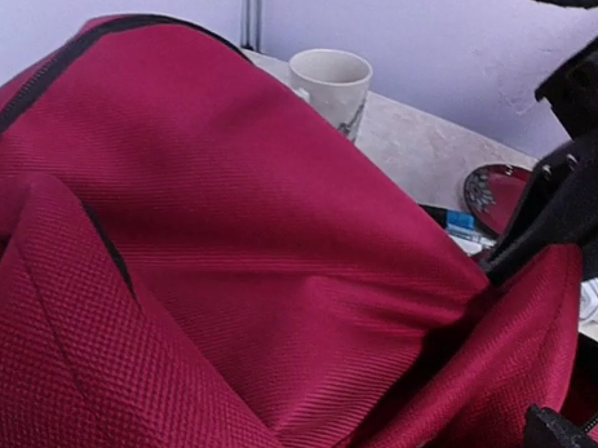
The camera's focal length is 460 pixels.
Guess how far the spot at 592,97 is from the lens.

13.0 cm.

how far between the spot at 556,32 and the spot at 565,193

59.5 cm.

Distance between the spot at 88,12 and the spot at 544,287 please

64.1 cm.

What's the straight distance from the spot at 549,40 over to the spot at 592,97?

57.2 cm.

